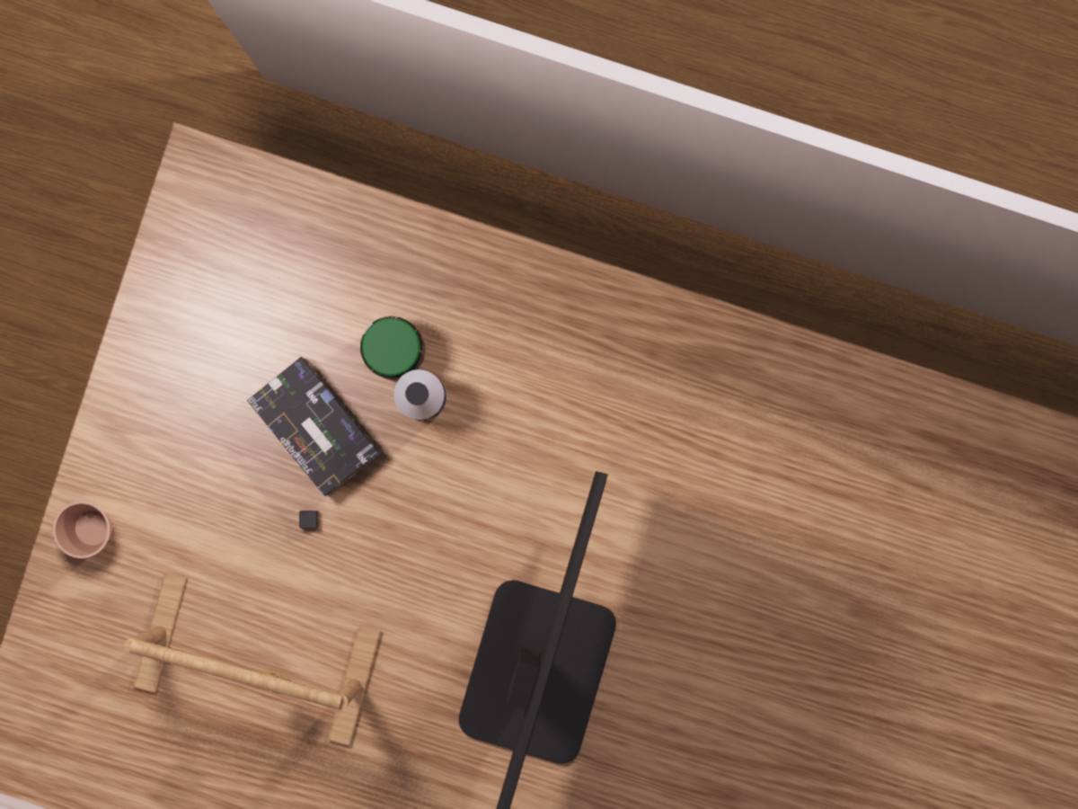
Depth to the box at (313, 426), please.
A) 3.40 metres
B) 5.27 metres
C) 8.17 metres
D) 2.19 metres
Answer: A
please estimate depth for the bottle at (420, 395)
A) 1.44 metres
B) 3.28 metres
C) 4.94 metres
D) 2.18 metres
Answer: B
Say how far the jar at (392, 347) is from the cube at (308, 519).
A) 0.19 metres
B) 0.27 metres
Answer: B
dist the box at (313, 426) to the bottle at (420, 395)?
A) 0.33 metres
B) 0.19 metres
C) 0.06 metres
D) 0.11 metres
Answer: B
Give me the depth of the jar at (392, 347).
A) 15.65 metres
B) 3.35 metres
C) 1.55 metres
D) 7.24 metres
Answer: B
